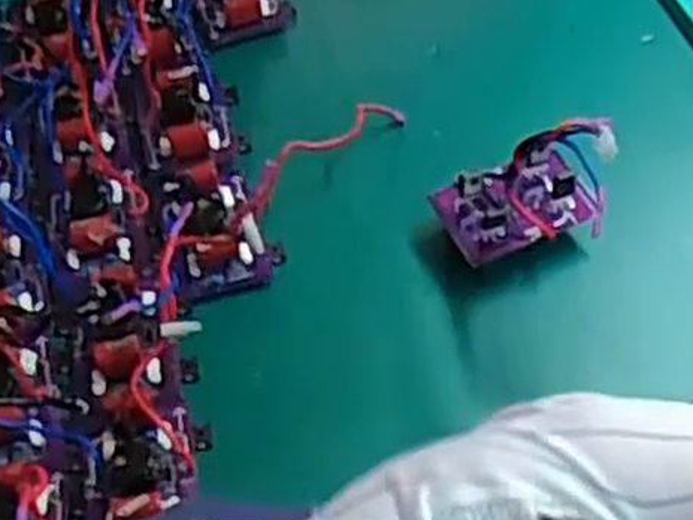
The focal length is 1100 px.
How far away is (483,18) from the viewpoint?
0.868 m

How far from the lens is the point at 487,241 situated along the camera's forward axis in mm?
702

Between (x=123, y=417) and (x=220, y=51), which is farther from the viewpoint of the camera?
(x=220, y=51)

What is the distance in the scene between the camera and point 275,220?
741mm

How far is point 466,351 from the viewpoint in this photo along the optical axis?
2.337 feet

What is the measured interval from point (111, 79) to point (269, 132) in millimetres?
121

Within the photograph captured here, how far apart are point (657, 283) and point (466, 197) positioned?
0.137m

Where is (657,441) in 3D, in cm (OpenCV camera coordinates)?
(5.9, 3.4, 20.6)

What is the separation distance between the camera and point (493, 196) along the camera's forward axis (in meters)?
0.724

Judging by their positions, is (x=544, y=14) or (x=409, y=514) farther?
(x=544, y=14)

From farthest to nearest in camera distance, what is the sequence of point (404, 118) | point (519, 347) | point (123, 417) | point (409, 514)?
point (404, 118), point (519, 347), point (123, 417), point (409, 514)

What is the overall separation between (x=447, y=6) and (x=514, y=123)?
12.0 centimetres

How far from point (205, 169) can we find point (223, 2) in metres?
0.179

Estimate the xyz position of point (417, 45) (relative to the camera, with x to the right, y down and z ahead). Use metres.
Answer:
(0.054, -0.163, 0.848)

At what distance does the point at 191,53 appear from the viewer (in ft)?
2.680

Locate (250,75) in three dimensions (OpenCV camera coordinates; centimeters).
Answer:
(-7.3, -14.0, 84.6)

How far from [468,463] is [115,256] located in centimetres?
56.1

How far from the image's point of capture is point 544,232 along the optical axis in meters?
0.707

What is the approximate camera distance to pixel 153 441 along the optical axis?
2.091 feet

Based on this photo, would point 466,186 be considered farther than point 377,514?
Yes

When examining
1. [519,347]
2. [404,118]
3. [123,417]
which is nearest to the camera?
[123,417]

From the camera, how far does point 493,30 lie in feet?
2.832

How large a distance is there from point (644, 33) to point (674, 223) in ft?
0.632
